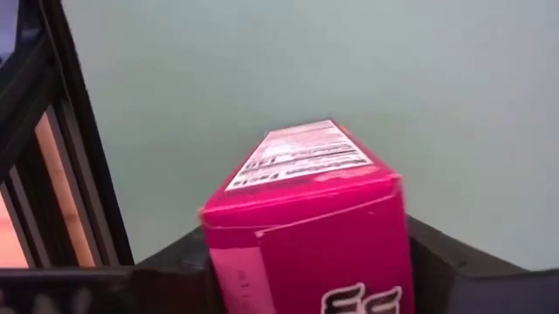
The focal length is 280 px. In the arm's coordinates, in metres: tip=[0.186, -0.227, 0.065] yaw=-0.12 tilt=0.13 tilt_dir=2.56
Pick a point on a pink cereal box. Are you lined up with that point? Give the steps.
Pink cereal box: at (305, 218)
Where the gripper would land: (308, 209)
Gap right in the picture ≈ 0.001 m
Gap up in the picture ≈ 0.022 m, ignoring height (the point only appears below the landing spot because of the viewpoint)
Picture right, in the arm's axes = (cos(yaw), sin(yaw)) = (cos(-0.12), sin(-0.12)) = (0.993, -0.120)
Picture up, in the arm's axes = (-sin(yaw), cos(yaw)) = (0.120, 0.993)
Move = gap right × picture right + gap up × picture up = 0.001 × (0.993, -0.120) + 0.022 × (0.120, 0.993) = (0.004, 0.022) m
New position = tip + move = (0.186, -0.227) + (0.004, 0.022) = (0.190, -0.205) m
Distance to move = √(0.004² + 0.022²) = 0.022 m
Lined up (within 0.02 m)? 0.022 ≥ 0.02, so no
